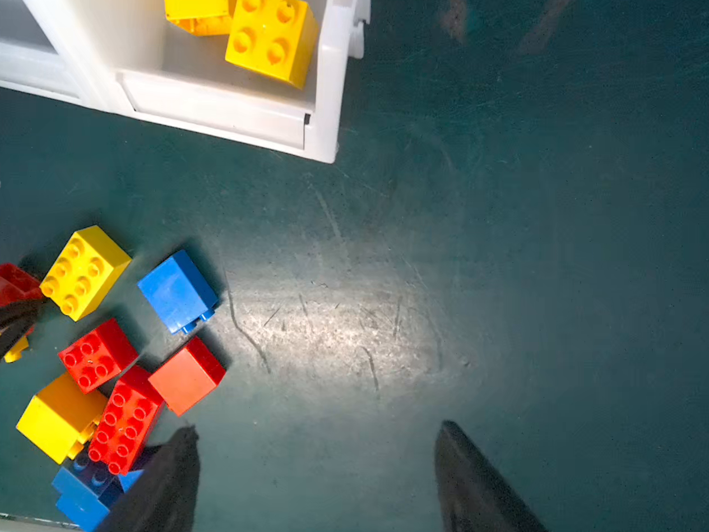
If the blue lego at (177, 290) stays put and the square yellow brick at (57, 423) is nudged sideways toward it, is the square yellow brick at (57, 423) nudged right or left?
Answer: right
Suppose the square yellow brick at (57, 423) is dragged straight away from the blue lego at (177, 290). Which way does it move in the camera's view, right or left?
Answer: left
